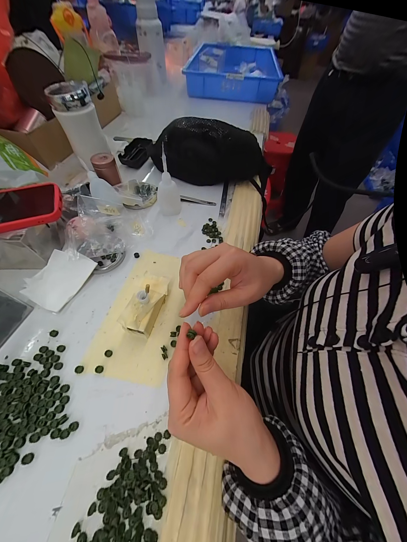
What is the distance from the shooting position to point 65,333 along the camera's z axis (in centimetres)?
25.8

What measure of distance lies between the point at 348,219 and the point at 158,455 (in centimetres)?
212.2

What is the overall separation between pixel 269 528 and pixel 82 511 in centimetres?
16.8

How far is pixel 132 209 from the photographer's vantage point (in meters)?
0.395

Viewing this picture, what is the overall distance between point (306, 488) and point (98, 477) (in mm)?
193

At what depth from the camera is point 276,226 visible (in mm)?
1451

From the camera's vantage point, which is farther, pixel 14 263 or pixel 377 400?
pixel 14 263

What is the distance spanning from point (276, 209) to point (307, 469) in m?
1.550

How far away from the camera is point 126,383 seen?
0.763ft

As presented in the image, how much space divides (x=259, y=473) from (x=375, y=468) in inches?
3.38

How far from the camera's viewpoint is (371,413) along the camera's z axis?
0.150 m

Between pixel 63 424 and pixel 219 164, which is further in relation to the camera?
pixel 219 164

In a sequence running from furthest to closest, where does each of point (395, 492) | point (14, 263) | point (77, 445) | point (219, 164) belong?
point (219, 164) → point (14, 263) → point (77, 445) → point (395, 492)

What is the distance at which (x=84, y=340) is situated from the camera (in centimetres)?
25.5

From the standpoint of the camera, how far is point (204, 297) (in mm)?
189

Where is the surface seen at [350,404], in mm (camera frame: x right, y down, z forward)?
(127, 115, 163)

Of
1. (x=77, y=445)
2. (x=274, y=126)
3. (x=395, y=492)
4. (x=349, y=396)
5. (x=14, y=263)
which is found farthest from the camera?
(x=274, y=126)

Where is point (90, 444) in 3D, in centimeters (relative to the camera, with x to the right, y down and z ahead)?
(-12.0, 18.4, 20.1)

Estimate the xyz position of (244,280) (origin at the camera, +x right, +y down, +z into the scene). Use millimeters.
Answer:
(45, 11, 206)

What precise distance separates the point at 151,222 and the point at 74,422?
30.8cm

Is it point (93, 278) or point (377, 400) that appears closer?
point (377, 400)

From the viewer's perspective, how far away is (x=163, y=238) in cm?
35.1

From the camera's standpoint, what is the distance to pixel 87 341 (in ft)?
0.835
